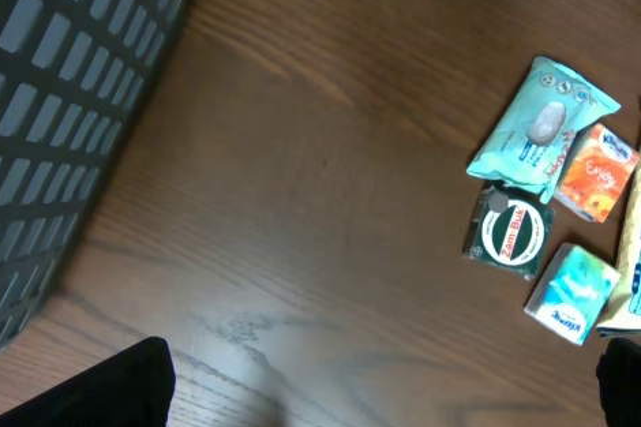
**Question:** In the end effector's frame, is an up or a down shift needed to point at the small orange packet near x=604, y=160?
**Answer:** Go down.

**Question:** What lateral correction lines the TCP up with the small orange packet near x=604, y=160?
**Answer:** About 19.2 cm to the right, I think.

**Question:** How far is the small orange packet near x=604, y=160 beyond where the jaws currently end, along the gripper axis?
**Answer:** 29.0 cm.

